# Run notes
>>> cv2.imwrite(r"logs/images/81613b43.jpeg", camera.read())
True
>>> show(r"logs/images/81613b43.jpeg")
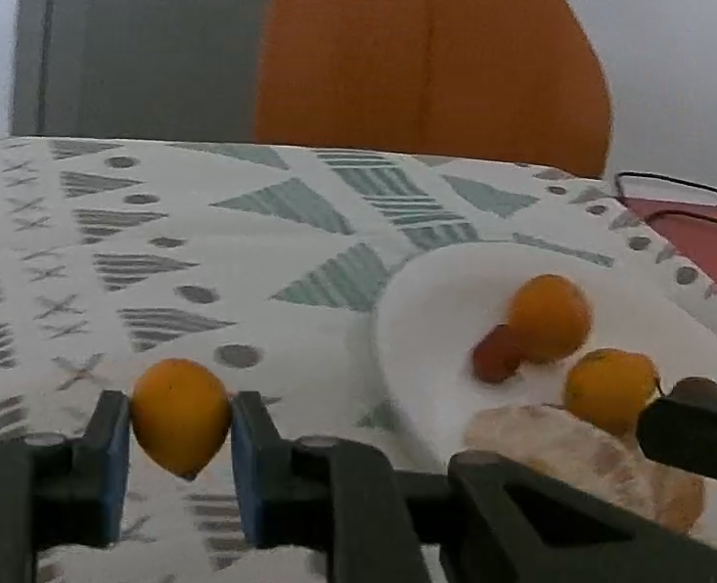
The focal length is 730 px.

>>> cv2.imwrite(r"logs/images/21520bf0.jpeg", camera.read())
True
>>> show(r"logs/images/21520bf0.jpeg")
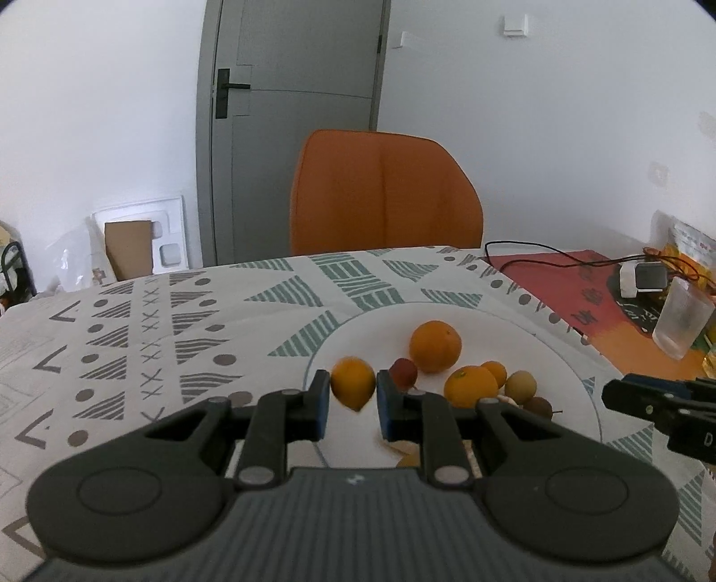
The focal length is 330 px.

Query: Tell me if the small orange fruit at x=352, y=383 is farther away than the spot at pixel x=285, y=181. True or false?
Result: False.
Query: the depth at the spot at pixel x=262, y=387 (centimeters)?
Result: 22.9cm.
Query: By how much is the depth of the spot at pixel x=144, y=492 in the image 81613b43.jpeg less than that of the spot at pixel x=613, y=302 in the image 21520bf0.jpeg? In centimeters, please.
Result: 21.2cm.
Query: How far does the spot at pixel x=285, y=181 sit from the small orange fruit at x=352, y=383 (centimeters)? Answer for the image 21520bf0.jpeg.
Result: 153.8cm.
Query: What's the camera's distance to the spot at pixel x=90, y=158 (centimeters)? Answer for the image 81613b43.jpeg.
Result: 41.2cm.
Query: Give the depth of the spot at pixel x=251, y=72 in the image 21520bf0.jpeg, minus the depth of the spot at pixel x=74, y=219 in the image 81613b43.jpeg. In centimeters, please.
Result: 83.1cm.
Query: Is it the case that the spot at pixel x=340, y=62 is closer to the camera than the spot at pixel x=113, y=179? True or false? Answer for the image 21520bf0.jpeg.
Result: False.
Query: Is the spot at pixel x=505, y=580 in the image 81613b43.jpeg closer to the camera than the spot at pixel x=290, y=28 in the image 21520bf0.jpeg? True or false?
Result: True.
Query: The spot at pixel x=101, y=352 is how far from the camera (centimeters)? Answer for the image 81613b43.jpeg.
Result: 26.6cm.
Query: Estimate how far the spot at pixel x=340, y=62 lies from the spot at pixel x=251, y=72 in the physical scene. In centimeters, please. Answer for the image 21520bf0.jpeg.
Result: 43.7cm.
